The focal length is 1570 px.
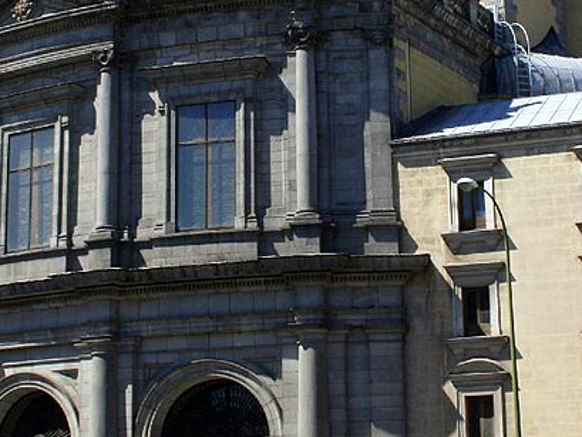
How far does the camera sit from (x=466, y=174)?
3869 centimetres

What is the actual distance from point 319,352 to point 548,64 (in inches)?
491

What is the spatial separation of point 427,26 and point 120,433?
1341cm

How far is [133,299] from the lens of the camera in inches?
1577

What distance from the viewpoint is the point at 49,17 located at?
42486 millimetres

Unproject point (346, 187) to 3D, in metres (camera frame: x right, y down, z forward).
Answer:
(1.40, -0.79, 39.56)

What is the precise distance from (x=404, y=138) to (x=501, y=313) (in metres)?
5.17

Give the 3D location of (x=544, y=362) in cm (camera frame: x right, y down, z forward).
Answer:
(598, 339, 3721)

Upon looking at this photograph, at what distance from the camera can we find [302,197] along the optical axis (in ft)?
128

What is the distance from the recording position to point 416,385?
38.0 meters

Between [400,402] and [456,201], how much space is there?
5.09 metres

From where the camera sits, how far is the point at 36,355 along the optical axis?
41506 mm

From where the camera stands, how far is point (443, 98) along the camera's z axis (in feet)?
140

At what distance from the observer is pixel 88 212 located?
41.5 metres

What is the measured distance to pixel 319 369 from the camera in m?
38.1

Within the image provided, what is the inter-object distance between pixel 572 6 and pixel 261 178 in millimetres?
17131

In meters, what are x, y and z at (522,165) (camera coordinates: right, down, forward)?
(5.66, -1.29, 38.25)

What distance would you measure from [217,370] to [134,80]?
814 cm
